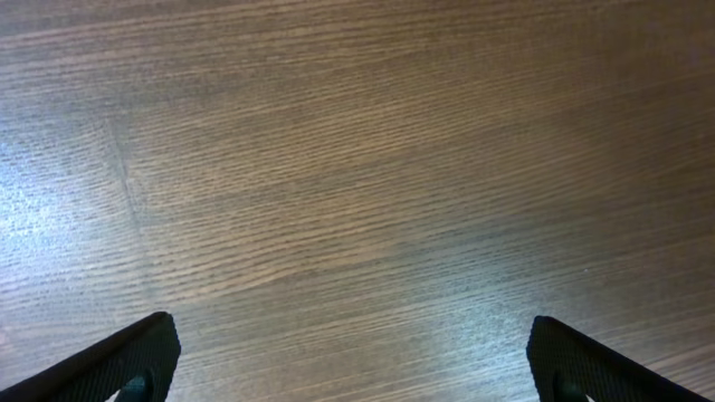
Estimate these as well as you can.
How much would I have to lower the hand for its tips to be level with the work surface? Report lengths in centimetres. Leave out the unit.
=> 10.6
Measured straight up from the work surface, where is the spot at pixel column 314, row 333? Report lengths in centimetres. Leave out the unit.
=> 0.0
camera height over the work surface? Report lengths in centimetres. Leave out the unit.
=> 19.6
